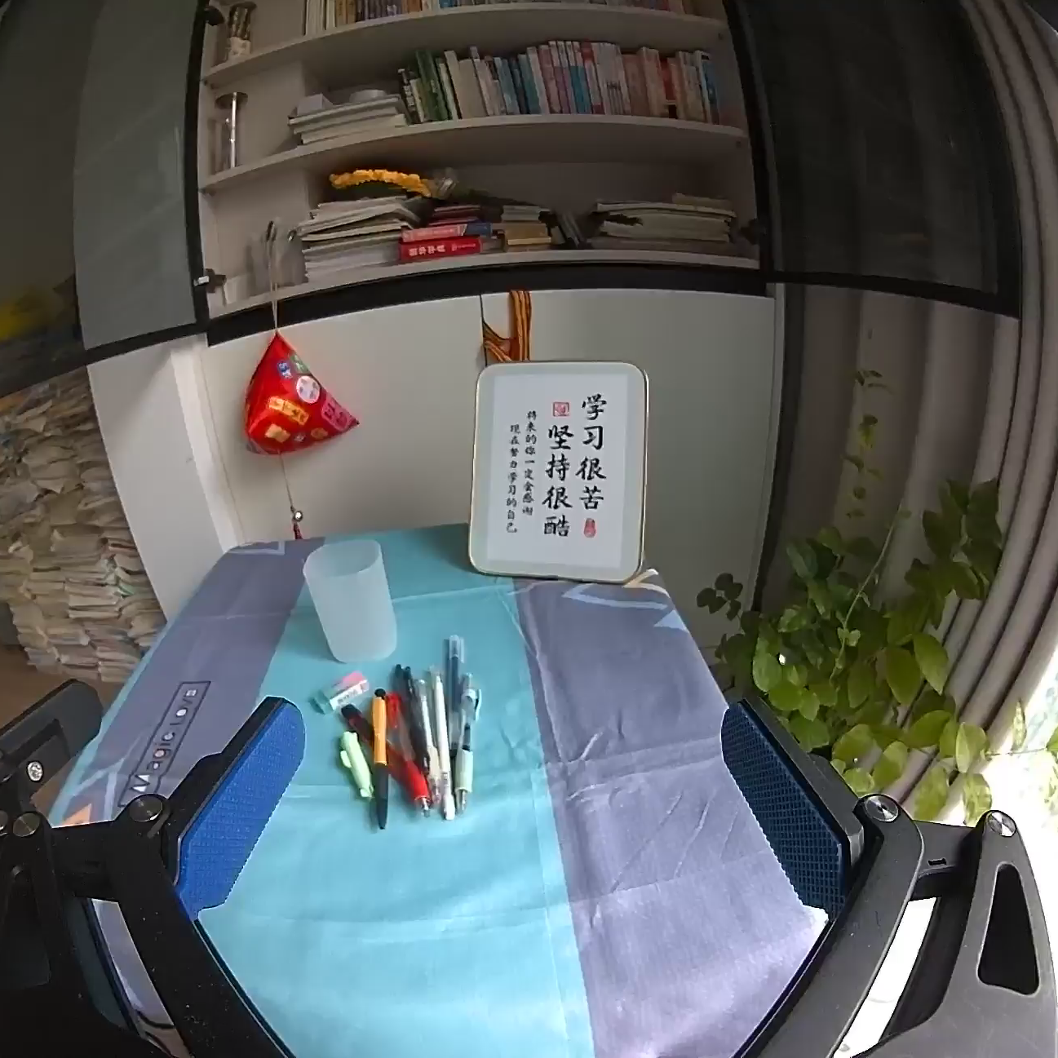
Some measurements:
wondering how long the frosted cup is
(in centimetres) 11.2
